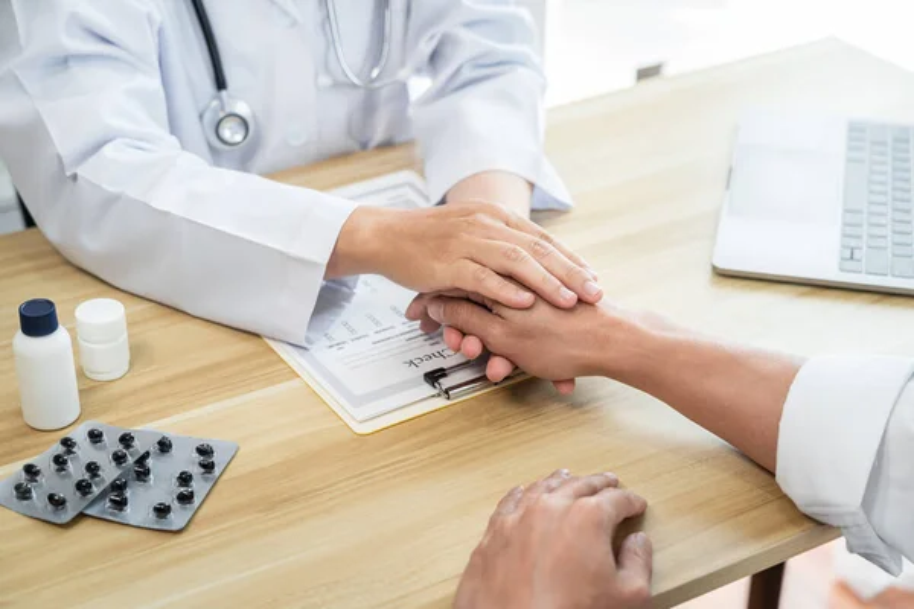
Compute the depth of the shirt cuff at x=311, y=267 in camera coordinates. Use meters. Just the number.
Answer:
1.30
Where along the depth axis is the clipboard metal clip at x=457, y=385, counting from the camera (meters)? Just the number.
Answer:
1.24
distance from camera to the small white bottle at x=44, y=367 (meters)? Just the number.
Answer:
1.17
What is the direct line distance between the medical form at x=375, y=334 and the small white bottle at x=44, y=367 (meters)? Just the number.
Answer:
0.25
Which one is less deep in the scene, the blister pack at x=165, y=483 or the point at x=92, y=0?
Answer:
blister pack at x=165, y=483
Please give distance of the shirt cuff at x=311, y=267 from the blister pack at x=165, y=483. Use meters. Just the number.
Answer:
0.22
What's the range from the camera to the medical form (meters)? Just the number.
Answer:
1.30
